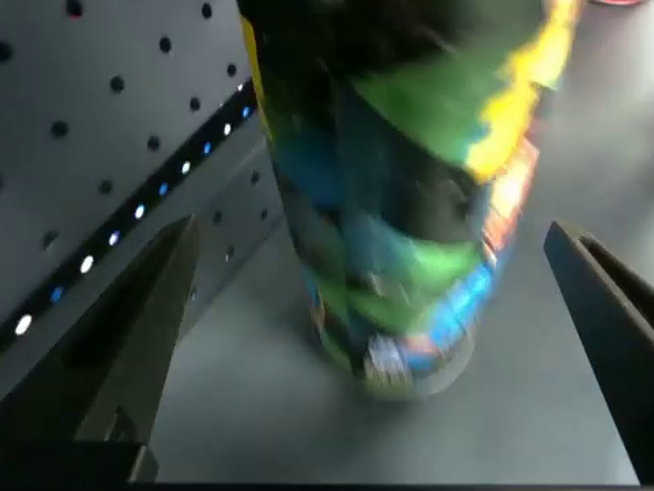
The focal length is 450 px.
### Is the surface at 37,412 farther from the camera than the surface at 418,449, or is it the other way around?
The surface at 418,449.

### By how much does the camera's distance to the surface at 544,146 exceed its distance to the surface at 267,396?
2.8 inches.

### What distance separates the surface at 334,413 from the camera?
6.9 inches.

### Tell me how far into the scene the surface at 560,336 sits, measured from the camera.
7.3 inches.

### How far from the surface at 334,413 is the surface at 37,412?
4.8 inches.

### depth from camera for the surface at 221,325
8.0 inches.

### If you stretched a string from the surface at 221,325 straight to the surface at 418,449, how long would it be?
3.9 inches.

